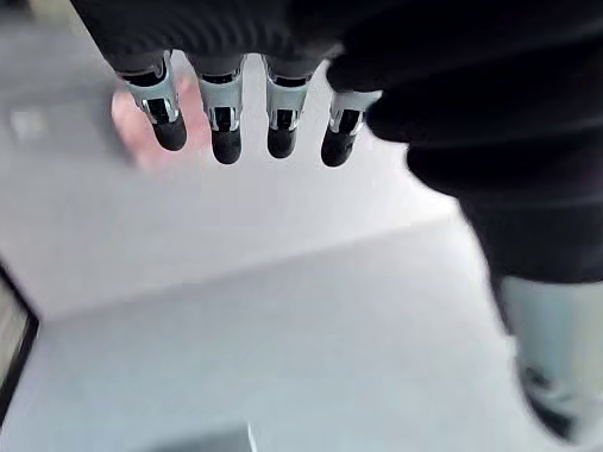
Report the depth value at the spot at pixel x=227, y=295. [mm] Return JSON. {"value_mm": 1167}
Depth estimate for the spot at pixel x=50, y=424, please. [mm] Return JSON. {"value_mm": 908}
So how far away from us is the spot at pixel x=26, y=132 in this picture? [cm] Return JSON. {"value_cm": 90.5}
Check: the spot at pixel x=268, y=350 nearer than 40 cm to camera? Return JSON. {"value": false}
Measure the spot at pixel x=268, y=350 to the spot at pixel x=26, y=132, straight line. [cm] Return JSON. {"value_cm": 86.3}
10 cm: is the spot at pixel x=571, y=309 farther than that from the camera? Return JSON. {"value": true}
